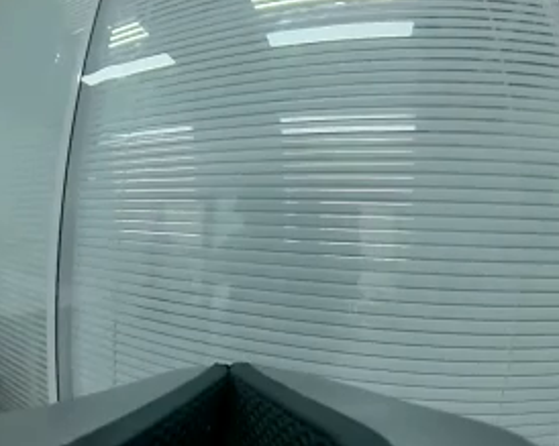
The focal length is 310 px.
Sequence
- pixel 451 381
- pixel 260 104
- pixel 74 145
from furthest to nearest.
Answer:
pixel 74 145 → pixel 260 104 → pixel 451 381

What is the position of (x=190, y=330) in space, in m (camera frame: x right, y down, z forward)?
(-0.149, 0.187, 0.500)

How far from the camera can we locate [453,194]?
41.2 centimetres

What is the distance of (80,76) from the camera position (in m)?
0.586

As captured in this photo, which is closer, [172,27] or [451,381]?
[451,381]

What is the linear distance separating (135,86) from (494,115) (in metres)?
0.641

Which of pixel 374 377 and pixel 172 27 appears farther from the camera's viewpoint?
pixel 172 27

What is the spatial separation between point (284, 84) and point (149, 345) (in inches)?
20.46

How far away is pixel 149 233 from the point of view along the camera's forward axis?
528 mm

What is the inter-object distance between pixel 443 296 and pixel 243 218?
316 mm

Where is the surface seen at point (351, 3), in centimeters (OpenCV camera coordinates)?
(13.2, -37.3, 45.5)

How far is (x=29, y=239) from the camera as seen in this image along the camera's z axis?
60.9 cm

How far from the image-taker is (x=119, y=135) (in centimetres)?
55.4

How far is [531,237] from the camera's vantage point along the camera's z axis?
1.252ft

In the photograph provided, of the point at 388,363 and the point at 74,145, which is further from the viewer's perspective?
the point at 74,145

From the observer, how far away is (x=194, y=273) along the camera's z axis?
0.502 m

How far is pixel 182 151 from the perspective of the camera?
0.518 metres

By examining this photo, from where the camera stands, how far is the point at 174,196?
1.700ft

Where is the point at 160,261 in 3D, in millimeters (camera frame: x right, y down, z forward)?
(-211, 71, 520)

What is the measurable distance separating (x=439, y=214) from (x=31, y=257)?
84.5 cm

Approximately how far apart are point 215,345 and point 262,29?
55.6 cm

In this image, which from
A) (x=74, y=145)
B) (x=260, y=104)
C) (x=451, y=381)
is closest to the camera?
(x=451, y=381)

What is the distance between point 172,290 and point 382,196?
0.376 m
